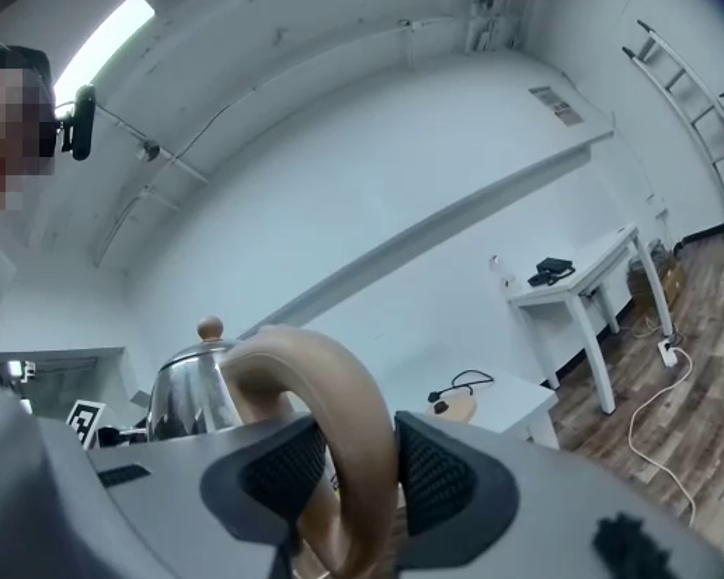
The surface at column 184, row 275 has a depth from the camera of 158.9 centimetres.
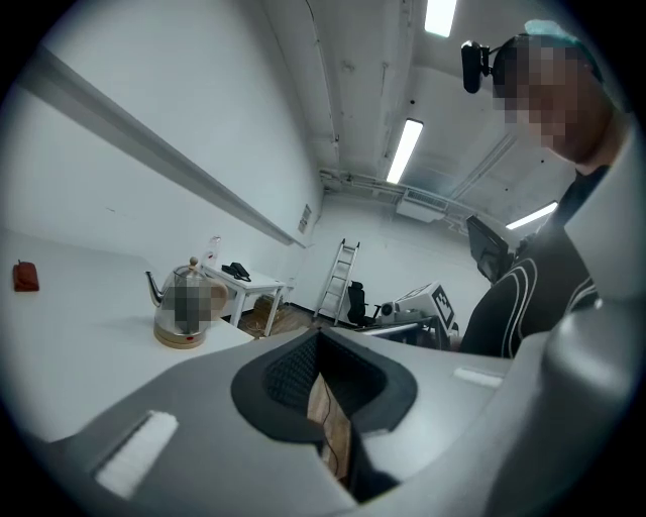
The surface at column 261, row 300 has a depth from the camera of 240.0 centimetres.
